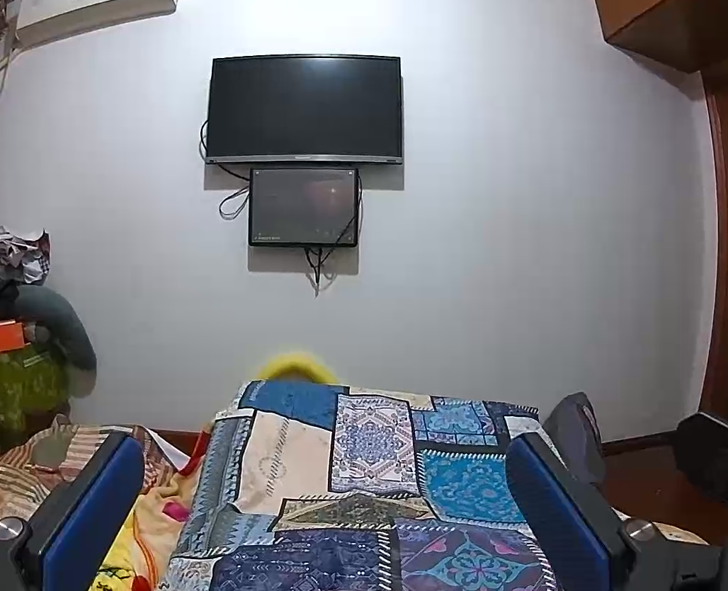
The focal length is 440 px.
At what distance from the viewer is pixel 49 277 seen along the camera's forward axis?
5.009 ft

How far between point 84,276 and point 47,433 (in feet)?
2.615

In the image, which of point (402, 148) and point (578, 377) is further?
point (578, 377)

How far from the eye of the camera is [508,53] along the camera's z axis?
5.298 ft

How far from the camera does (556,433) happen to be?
5.316ft

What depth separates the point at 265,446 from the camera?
781mm

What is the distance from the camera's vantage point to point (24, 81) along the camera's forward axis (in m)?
1.421

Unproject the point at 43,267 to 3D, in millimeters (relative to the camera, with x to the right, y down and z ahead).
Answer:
(-1325, -130, 1451)

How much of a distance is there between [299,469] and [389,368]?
0.967 m

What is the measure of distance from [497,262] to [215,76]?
1327mm

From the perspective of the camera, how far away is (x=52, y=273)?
152.8 centimetres

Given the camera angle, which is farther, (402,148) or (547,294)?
(547,294)

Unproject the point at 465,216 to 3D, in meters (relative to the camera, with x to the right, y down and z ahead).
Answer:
(0.402, -0.309, 1.664)

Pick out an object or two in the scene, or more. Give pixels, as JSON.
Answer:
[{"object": "blue patchwork quilt", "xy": [381, 495]}]

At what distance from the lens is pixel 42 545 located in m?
0.059

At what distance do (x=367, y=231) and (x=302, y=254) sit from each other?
0.864ft

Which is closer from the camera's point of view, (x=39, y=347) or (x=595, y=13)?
(x=39, y=347)

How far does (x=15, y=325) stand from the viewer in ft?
3.799
